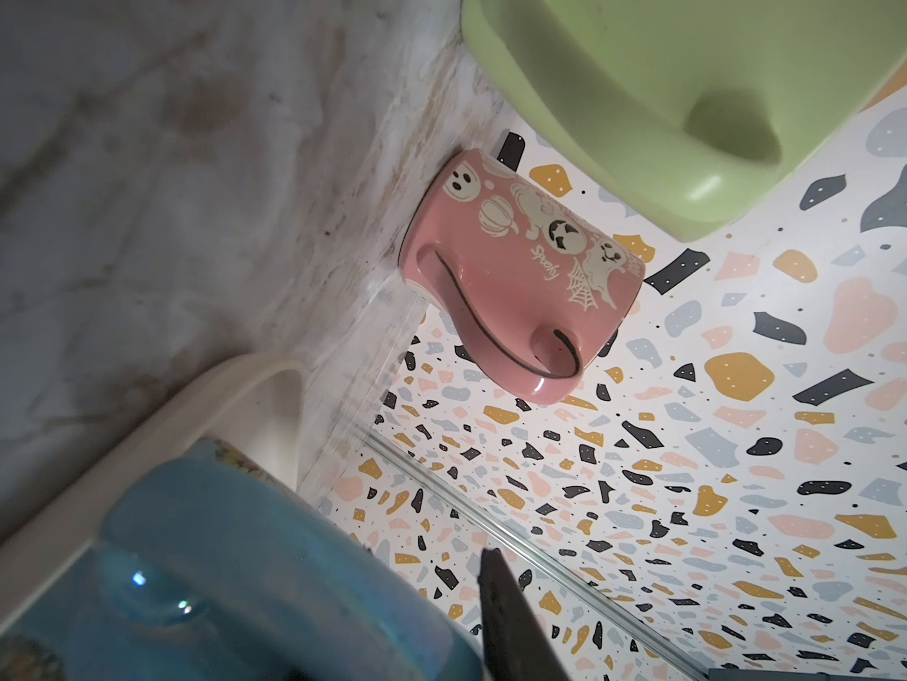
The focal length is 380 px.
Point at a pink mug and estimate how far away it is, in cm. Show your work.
Position in the image: (532, 280)
Opposite edges: (463, 345), (560, 205)
Size in the image = sqrt((560 - 463)^2 + (345 - 205)^2) = 170 px
Physical size ≈ 9.1 cm
Distance from the camera = focal length * physical size / size in the image = 380 * 9.1 / 170 = 20.3 cm
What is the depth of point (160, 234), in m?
0.069
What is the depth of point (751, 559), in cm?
59.3
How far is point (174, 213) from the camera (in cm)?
6.9
